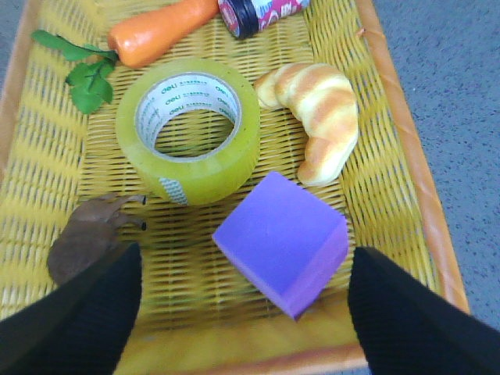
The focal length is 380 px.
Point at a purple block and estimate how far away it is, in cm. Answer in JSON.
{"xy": [283, 237], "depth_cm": 23.0}
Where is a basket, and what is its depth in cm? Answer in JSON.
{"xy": [205, 322], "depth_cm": 26.8}
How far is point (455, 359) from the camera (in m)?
0.069
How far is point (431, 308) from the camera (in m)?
0.081
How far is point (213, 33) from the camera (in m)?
0.392
